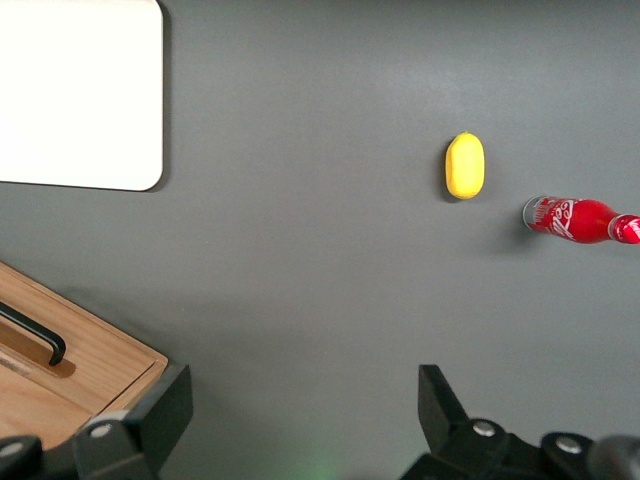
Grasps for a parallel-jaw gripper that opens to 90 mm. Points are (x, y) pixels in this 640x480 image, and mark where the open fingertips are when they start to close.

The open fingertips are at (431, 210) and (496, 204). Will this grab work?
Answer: No

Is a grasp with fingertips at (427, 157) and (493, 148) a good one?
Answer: Yes

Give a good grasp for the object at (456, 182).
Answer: [[433, 166], [488, 172]]

